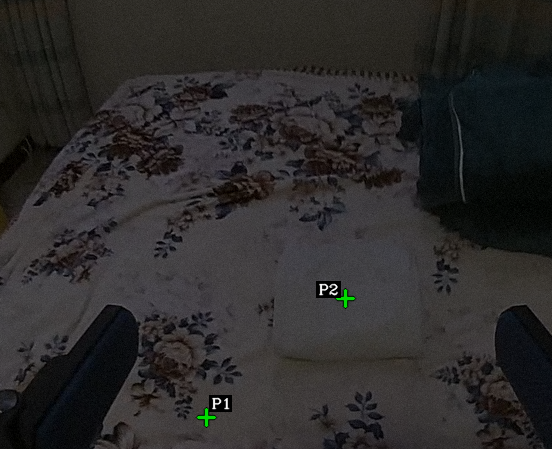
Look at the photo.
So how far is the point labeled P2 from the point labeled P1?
30.9 centimeters
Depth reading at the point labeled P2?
74.0 centimeters
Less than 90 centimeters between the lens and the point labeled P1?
yes
